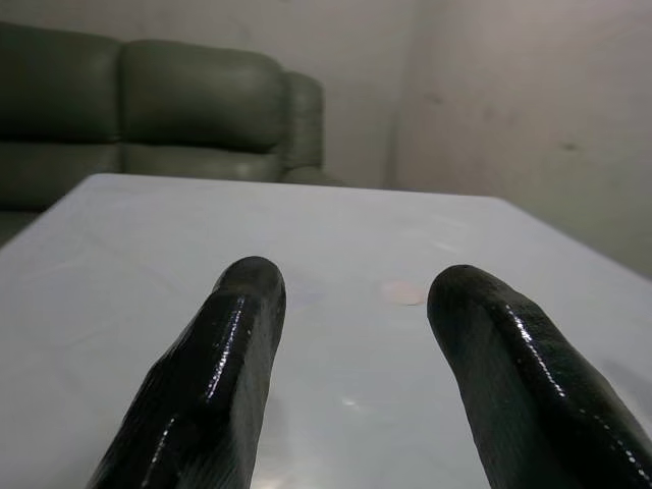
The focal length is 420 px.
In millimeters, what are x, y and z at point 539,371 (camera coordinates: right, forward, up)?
(31, 62, -19)

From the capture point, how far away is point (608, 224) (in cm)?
83.1

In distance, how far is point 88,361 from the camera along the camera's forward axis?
0.26 metres

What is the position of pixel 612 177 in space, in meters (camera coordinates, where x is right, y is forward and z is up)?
(0.564, 0.826, 0.131)

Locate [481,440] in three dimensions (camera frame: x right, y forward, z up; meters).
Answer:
(0.028, 0.077, -0.037)

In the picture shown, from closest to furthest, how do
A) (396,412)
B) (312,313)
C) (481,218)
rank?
(396,412)
(312,313)
(481,218)

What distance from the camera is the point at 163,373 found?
60 millimetres

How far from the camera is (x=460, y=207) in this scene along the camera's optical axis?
81.5cm

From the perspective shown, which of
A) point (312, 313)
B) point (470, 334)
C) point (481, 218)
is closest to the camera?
point (470, 334)

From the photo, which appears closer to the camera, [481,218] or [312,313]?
[312,313]

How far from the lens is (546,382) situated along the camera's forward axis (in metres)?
0.06

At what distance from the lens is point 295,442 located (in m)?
0.23

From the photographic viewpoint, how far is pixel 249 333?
0.221ft

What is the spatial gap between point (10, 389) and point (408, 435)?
0.23 m

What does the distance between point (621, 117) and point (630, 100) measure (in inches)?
1.30

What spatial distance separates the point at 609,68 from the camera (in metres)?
0.83

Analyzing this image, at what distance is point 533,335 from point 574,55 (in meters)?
1.05

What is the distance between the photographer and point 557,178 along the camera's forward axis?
92.4cm

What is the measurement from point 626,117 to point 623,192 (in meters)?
0.15

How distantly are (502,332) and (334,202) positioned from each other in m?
0.76

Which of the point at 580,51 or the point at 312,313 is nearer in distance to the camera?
the point at 312,313

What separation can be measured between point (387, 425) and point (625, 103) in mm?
866

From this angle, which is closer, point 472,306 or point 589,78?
point 472,306
